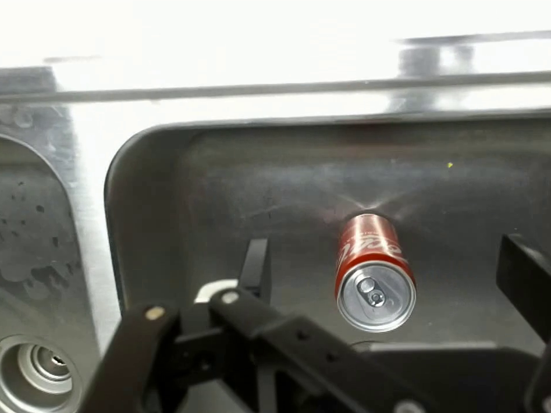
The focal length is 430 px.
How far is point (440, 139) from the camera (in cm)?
35.4
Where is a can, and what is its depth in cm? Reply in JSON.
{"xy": [367, 247], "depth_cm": 30.5}
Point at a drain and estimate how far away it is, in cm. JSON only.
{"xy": [36, 376], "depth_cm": 48.1}
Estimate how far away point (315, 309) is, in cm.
40.7
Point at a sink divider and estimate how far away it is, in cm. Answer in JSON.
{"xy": [87, 233], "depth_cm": 27.4}
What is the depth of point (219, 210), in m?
0.389
